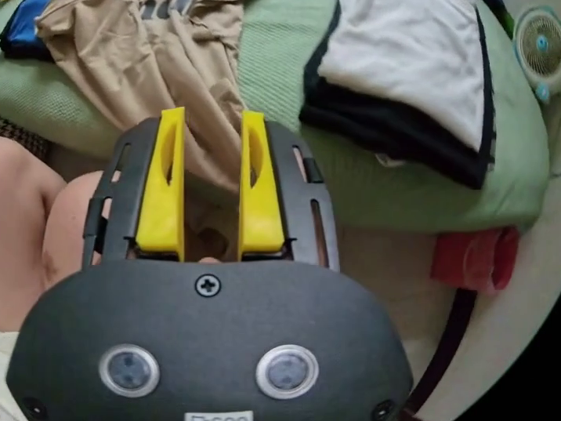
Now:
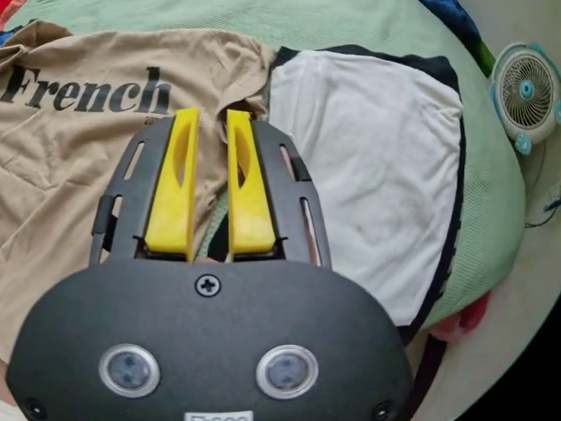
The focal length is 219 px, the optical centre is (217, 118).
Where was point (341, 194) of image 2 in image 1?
[397, 22]
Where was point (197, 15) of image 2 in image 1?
out of view
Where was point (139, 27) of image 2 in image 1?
out of view
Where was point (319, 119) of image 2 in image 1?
out of view
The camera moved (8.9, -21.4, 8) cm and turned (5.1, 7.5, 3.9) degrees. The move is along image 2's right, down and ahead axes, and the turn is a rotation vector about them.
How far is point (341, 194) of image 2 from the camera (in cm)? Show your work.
Same point in image 1: (397, 22)
Lens distortion: too large to triangulate
Depth ≈ 20.4 cm
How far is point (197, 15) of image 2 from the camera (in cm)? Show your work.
Same point in image 1: out of view, so can't triangulate
Depth ≈ 51.1 cm
